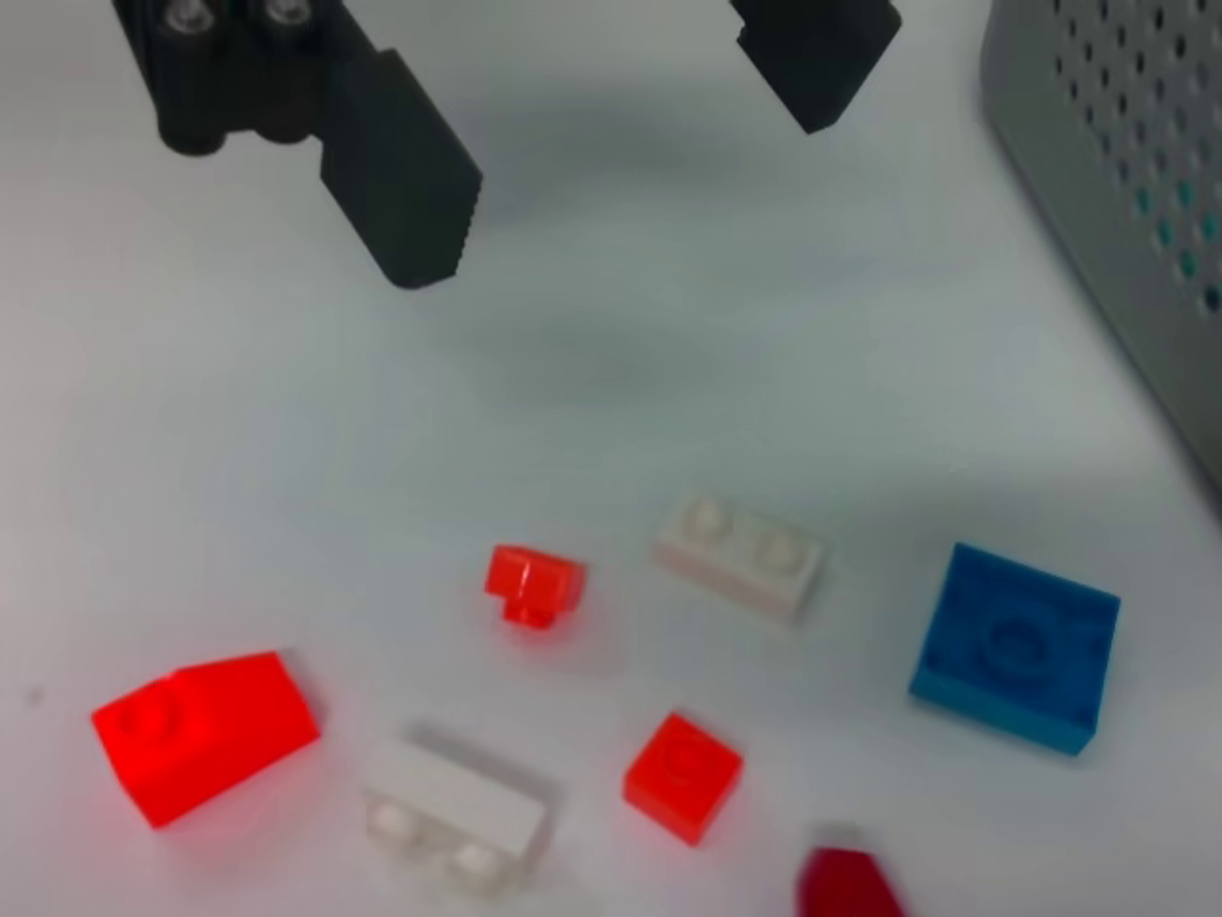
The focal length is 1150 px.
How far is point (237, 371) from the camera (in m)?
0.264
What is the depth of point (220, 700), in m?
0.199
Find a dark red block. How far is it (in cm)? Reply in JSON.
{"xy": [844, 887], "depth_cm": 18.9}
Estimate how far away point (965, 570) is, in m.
0.223
